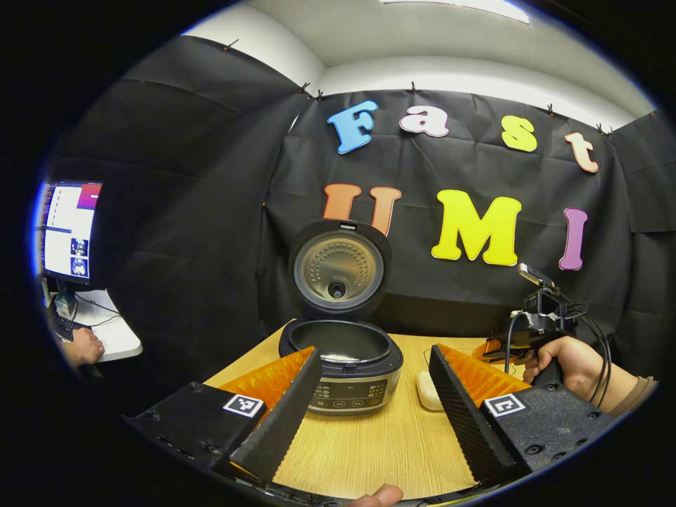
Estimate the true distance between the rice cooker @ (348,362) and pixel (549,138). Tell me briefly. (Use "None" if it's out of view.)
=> It comes to 1.156 m.
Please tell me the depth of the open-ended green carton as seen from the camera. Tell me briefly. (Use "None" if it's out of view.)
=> None
